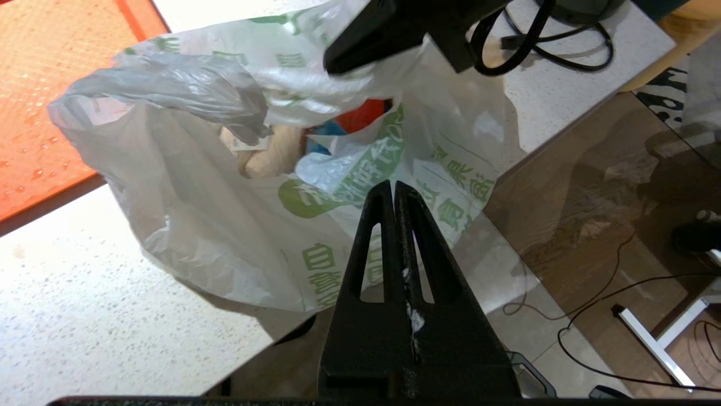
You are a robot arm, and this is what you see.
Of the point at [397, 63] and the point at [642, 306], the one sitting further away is the point at [642, 306].
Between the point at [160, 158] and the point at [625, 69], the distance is 21.3 in.
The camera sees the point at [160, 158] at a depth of 9.5 in.
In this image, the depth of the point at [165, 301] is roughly 15.0 in.
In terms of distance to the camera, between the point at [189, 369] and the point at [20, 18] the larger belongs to the point at [20, 18].
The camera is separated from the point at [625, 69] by 18.3 in.
